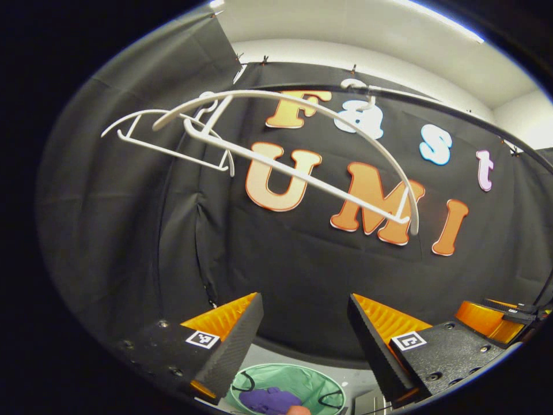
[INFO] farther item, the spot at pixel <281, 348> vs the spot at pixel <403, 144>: The spot at pixel <281, 348>.
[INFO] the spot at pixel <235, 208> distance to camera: 89.6 cm.
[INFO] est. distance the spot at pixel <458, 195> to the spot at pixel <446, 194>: 7.6 cm.
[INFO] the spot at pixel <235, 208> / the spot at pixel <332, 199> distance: 46.8 cm.
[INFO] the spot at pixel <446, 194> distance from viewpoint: 52.4 cm.
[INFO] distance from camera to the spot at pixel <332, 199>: 71.5 cm.
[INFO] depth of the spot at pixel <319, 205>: 73.4 cm.
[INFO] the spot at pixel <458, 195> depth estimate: 49.6 cm.
